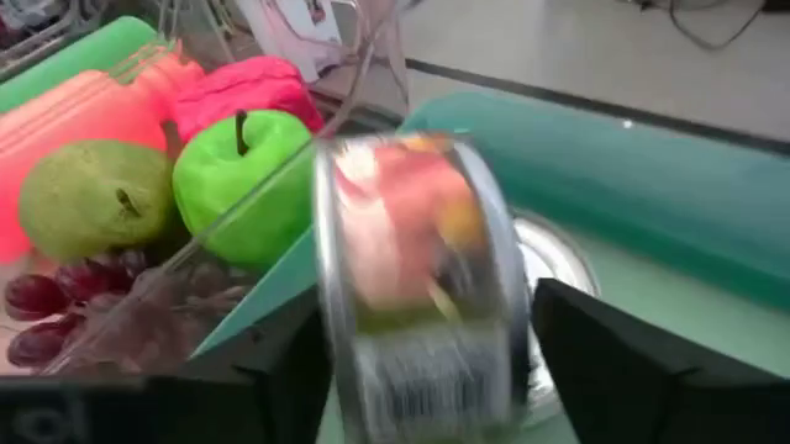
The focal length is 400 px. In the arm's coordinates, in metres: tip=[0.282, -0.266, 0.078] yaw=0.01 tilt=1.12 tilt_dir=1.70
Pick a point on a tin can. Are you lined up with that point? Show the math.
Tin can: pixel (420, 290)
Where the gripper would land if it went straight down: (435, 293)
Gap right in the picture ≈ 0.001 m
Gap up in the picture ≈ -0.017 m
Picture right, in the arm's axes = (cos(yaw), sin(yaw)) = (cos(0.01), sin(0.01)) = (1.000, 0.010)
Picture up, in the arm's axes = (-sin(yaw), cos(yaw)) = (-0.010, 1.000)
Move = gap right * picture right + gap up * picture up = 0.001 * (1.000, 0.010) + (-0.017) * (-0.010, 1.000) = (0.001, -0.017) m
Target = tip + move = (0.282, -0.266) + (0.001, -0.017) = (0.283, -0.283) m
Distance to move = sqrt(0.001^2 + (-0.017)^2) = 0.017 m
Lined up (within 0.02 m)? 0.017 < 0.02, so yes
